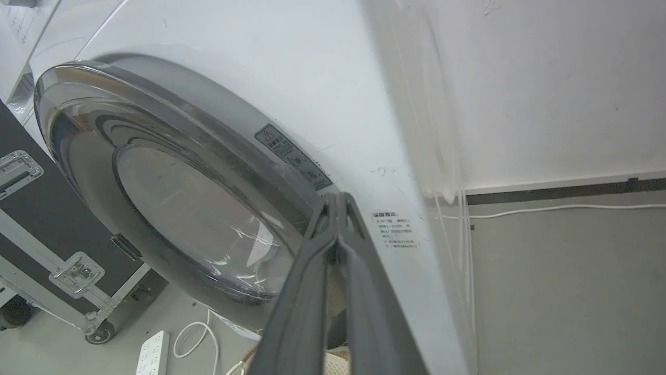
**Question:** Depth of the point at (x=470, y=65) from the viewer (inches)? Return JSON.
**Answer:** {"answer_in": 22.6}

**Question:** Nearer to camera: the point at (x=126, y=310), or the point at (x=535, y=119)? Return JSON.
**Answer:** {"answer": "point at (x=535, y=119)"}

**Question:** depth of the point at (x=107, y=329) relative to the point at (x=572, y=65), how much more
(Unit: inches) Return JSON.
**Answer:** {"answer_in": 20.0}

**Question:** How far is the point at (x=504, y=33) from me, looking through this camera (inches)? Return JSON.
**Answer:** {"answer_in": 20.2}

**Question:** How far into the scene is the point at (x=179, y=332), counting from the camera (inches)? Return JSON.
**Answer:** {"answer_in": 35.6}

